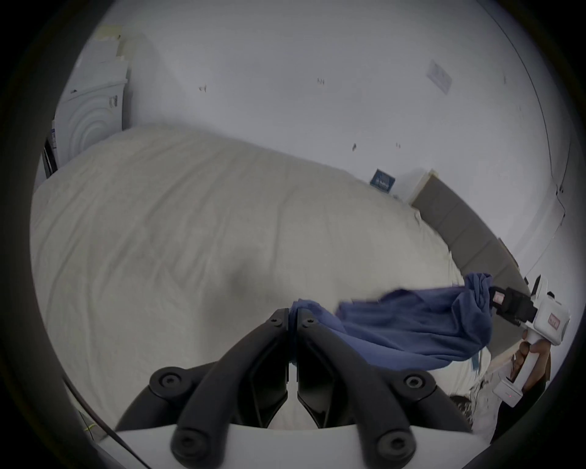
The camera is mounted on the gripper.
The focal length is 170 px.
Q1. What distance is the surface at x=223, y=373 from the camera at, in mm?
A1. 47 millimeters.

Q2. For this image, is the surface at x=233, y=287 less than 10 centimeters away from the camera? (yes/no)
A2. No.

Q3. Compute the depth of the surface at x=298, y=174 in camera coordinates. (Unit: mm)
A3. 709 millimeters.

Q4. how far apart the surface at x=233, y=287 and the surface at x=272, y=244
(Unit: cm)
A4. 13.4 centimeters.

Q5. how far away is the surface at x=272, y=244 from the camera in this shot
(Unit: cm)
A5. 37.7 centimeters.

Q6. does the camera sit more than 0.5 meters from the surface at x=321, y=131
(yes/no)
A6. Yes.

